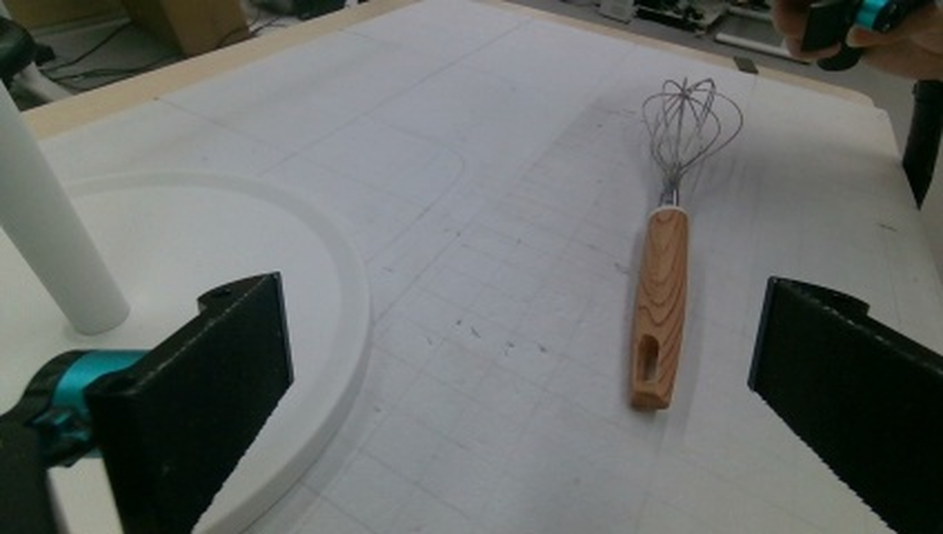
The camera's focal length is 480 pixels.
<question>Let's figure out how wide the wooden handle is.</question>
<answer>2.0 centimetres</answer>
<question>How far is the white stand pole at <41, 223> from where the picture was taken?</question>
<answer>15.4 centimetres</answer>
<question>camera to the whisk distance pls</question>
<answer>41.3 centimetres</answer>
<question>Of the wooden handle and the cardboard box at <199, 25>, which sits deeper in the scene?</question>
<answer>the cardboard box</answer>
